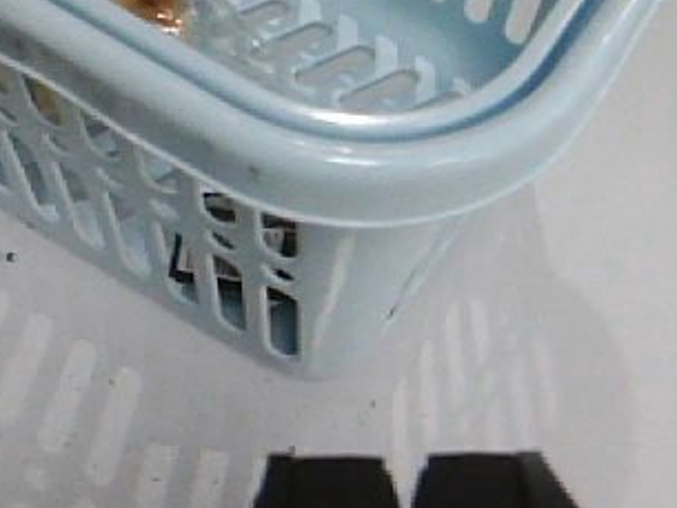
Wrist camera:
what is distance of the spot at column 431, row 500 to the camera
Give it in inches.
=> Approximately 4.2in.
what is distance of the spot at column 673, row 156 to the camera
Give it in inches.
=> Approximately 18.1in.
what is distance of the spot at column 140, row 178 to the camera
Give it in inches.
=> Approximately 12.1in.
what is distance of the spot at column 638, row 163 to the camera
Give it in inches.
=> Approximately 17.9in.
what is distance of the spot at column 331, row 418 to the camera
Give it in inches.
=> Approximately 15.2in.
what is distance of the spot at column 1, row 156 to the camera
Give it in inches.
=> Approximately 14.3in.
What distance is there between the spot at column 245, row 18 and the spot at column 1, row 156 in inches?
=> They're about 5.6in apart.
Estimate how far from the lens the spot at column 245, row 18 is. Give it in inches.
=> Roughly 18.4in.
